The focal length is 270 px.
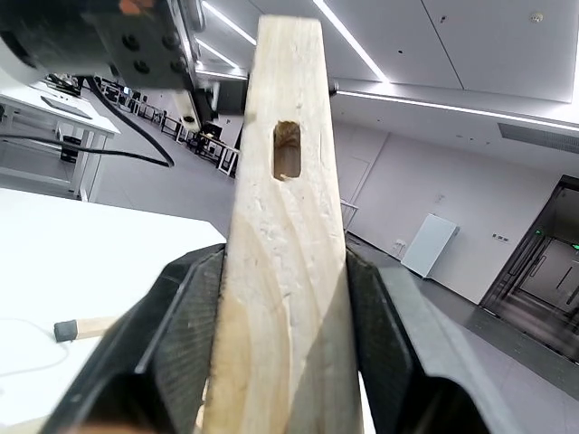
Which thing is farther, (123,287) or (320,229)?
(123,287)

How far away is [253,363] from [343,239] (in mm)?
45

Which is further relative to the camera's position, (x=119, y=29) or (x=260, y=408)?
(x=119, y=29)

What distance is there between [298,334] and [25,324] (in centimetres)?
38.7

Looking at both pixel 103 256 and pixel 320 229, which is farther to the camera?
pixel 103 256

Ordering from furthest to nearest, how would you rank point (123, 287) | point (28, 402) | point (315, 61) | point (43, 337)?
point (123, 287) > point (43, 337) > point (28, 402) > point (315, 61)

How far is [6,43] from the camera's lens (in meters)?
0.14

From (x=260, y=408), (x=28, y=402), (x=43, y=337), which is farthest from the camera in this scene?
(x=43, y=337)

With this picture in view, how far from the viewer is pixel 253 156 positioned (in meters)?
0.10

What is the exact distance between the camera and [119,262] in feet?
1.63

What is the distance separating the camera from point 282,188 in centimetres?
9.4

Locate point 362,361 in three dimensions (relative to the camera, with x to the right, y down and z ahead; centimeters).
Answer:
(2.0, 3.4, 7.3)

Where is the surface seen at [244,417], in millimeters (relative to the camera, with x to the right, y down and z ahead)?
(-11, 46, 68)

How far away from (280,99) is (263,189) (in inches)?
1.71

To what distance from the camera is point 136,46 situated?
13.7cm

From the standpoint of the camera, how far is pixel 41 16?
0.435 ft

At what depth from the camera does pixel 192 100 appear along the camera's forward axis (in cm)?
17.2

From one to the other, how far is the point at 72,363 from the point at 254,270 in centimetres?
32.8

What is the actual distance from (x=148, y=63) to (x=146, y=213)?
0.69 meters

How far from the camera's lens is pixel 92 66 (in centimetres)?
15.2

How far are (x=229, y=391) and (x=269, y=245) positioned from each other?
0.04m

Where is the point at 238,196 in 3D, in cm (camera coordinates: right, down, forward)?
(-1.7, -1.2, 9.3)

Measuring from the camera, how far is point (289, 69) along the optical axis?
0.12m
